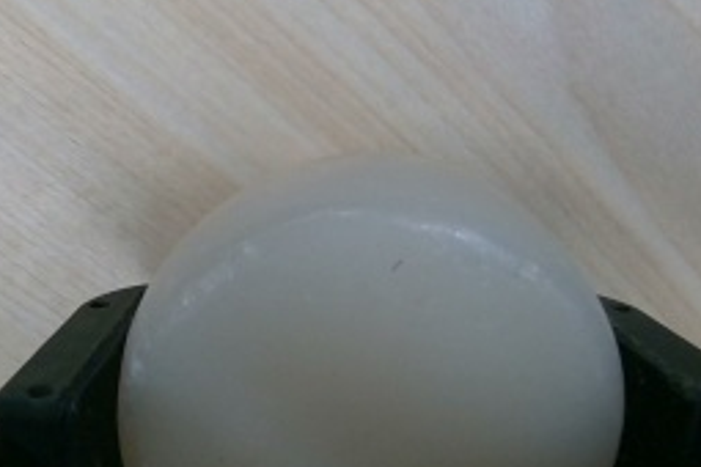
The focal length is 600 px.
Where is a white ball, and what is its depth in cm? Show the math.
Pixel: (369, 410)
Edge pixels: (122, 388), (619, 388)
Size in the image = 619 - 122 = 497 px
Actual size ≈ 6.2 cm
Depth = focal length · actual size / size in the image = 600 · 6.2 / 497 = 7.5 cm
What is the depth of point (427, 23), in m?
0.107
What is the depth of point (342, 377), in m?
0.070
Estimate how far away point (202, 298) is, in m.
0.069
